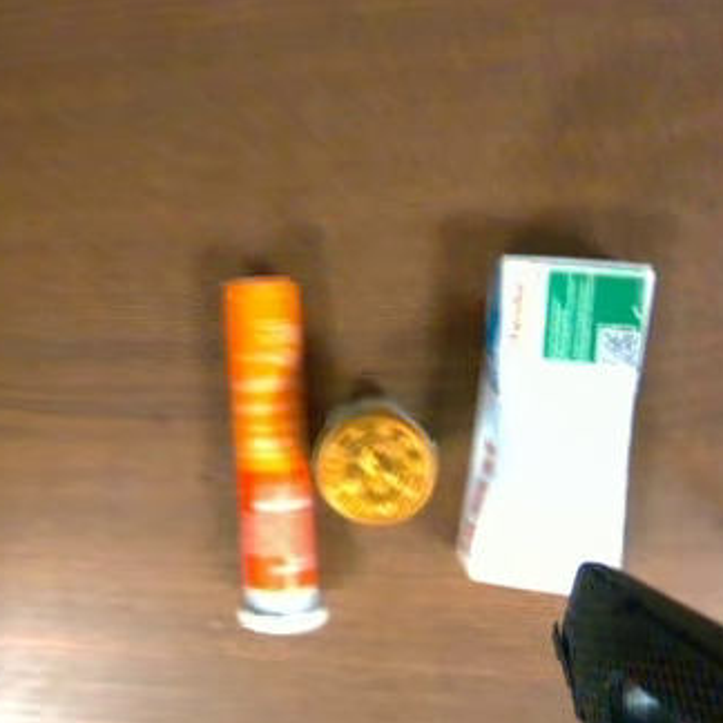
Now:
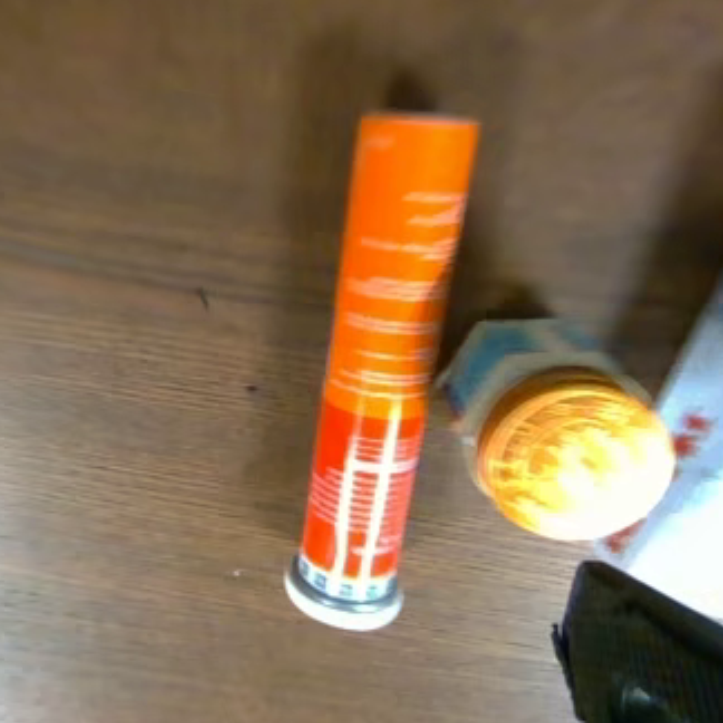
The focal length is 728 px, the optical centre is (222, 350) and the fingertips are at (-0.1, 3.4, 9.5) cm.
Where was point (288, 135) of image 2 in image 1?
[196, 308]
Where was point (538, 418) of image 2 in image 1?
[344, 442]
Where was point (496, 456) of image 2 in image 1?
[329, 473]
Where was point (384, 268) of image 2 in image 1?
[252, 373]
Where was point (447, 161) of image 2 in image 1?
[277, 303]
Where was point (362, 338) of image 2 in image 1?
[248, 420]
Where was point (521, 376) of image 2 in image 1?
[341, 423]
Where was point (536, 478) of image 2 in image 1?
[351, 482]
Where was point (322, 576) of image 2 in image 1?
[260, 596]
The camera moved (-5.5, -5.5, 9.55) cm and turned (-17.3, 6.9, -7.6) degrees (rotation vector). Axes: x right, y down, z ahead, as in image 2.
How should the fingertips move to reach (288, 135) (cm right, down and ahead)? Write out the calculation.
Same point in image 1: (196, 308)
Lens distortion: small
With the camera's turn undone = (196, 308) rotated by (17.3, -6.9, 7.6) degrees = (124, 65)
Shift in x = 124 − 288 = -164 px
Pixels from centre = 124 − 222 = -98 px
Depth = (focal length × move right − pixels from centre × move ahead) / shift = (728 × (-5.5) − (-98) × 9.55) / (-164) = (-4004 − (-935.9)) / (-164) = -3068.1 / (-164) = 18.7 cm
Right of the camera = (x − centre x) × depth / focal length = (288 − 222) × 18.7 / 728 = 1.7 cm
Down from the camera = (y − centre y) × depth / focal length = (135 − 350) × 18.7 / 728 = -5.5 cm
Offset = (right, down, depth) − fingertips = (1.7, -5.5, 18.7) − (-0.1, 3.4, 9.5) = (1.8, -8.9, 9.2) cm
Between the fingers? no
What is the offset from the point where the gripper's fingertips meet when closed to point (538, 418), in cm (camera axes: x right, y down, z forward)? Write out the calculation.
Same point in image 1: (344, 442)
Lens distortion: small
With the camera's turn undone = (344, 442) rotated by (17.3, -6.9, 7.6) degrees = (257, 230)
Shift in x = 257 − 538 = -281 px
Pixels from centre = 257 − 222 = 35 px
Depth = (focal length × move right − pixels from centre × move ahead) / shift = (728 × (-5.5) − 35 × 9.55) / (-281) = (-4004 − 334.25) / (-281) = -4338.25 / (-281) = 15.4 cm
Right of the camera = (x − centre x) × depth / focal length = (538 − 222) × 15.4 / 728 = 6.7 cm
Down from the camera = (y − centre y) × depth / focal length = (418 − 350) × 15.4 / 728 = 1.4 cm
Offset = (right, down, depth) − fingertips = (6.7, 1.4, 15.4) − (-0.1, 3.4, 9.5) = (6.8, -2.0, 5.9) cm
Between the fingers? no
